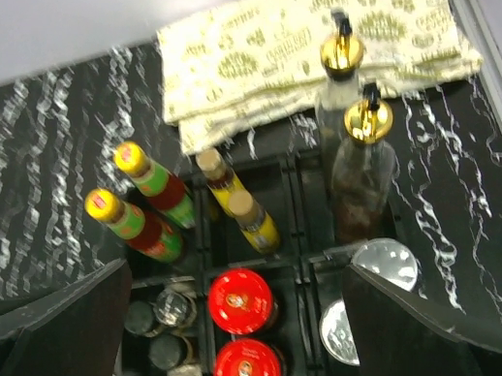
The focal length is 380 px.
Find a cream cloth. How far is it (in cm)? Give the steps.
Pixel: (242, 60)
Endpoints: (164, 91), (450, 11)
Apparent span = sqrt((450 - 164)**2 + (91 - 11)**2) = 297 px
Actual span ~ 46.6 cm
Depth = focal length * actual span / apparent span = 380 * 46.6 / 297 = 59.6 cm
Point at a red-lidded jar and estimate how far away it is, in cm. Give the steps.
Pixel: (242, 304)
Endpoints: (225, 272), (254, 331)
Apparent span = sqrt((254 - 225)**2 + (331 - 272)**2) = 66 px
Actual span ~ 6.7 cm
Depth = focal length * actual span / apparent span = 380 * 6.7 / 66 = 38.6 cm
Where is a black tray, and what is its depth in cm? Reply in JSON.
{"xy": [302, 273], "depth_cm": 44.0}
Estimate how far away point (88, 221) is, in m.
0.644
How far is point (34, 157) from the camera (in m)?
0.727
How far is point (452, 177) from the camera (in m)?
0.514
